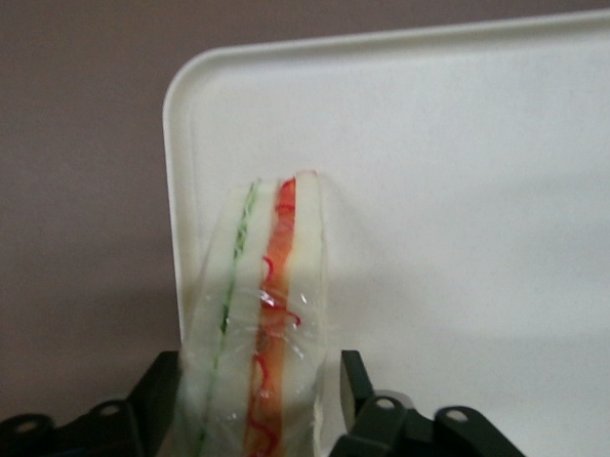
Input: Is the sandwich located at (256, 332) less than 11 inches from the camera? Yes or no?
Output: yes
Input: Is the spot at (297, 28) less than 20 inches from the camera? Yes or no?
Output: yes
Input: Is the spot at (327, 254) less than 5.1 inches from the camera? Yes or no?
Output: no
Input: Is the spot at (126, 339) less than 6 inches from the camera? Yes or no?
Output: no
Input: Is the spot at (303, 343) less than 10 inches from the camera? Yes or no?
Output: yes
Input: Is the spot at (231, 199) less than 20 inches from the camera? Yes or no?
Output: yes
